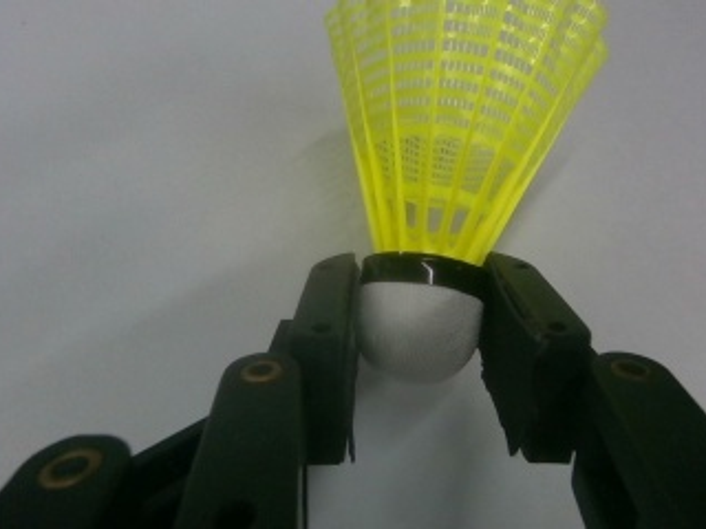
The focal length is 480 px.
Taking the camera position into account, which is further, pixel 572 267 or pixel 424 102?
pixel 572 267

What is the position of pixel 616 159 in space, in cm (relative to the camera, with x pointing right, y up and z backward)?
(9.3, 3.7, -16.4)

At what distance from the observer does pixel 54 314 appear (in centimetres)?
11.0

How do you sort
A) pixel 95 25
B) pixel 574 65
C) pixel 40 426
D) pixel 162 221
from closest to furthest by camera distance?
pixel 574 65
pixel 40 426
pixel 162 221
pixel 95 25

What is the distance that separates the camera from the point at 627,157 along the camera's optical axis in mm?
166

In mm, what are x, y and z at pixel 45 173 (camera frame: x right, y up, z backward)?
(-77, 23, -123)

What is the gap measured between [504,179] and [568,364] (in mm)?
34

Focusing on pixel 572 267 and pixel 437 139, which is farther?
pixel 572 267

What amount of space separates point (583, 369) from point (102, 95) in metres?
0.138

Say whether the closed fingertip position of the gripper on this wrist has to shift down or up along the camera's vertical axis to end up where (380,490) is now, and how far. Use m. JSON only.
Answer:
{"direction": "down", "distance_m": 0.043}

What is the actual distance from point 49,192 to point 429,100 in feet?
0.319

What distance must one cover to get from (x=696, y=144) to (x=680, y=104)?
0.020m

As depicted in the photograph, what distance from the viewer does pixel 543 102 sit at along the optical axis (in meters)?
0.081

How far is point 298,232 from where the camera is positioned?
13.0 centimetres

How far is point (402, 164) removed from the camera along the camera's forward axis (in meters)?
0.083

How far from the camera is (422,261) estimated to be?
0.080 meters

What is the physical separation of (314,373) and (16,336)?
0.076m

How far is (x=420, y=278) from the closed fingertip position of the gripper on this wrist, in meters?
0.033

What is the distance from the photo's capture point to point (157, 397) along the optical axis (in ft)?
0.351

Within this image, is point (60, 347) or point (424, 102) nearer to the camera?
point (424, 102)

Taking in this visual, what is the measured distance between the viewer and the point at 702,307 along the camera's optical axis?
0.476ft

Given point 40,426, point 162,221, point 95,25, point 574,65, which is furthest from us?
point 95,25

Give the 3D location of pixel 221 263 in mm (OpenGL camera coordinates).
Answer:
(-33, 0, -122)

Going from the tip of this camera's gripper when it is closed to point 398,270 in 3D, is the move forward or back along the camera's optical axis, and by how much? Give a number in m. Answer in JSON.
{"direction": "back", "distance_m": 0.031}

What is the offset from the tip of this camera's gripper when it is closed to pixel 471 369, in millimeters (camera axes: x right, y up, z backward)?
(16, -19, -8)

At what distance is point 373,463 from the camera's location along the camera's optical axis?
109 millimetres
